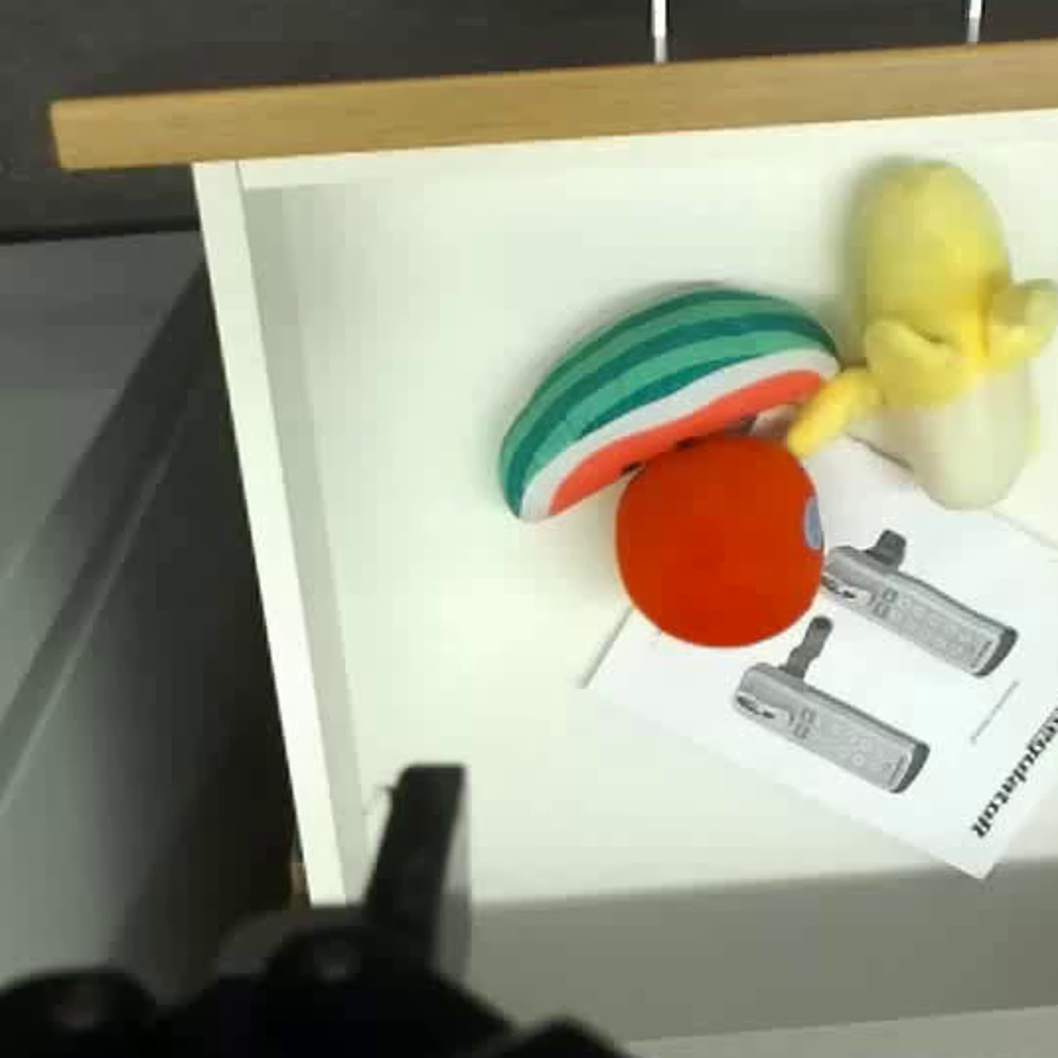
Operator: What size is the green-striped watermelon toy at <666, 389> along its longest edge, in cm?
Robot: 12.4 centimetres, roughly.
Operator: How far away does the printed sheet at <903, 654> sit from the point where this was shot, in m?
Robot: Roughly 0.625 metres from the viewpoint.
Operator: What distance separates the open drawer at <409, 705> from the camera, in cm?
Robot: Maybe 62.5 centimetres.
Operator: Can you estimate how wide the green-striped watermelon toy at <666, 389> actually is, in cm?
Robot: Around 5.0 centimetres, I'd say.
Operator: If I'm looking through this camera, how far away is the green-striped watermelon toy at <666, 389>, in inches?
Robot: Around 20.1 inches.
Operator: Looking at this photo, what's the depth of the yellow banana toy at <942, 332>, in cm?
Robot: It's 51.0 centimetres away.
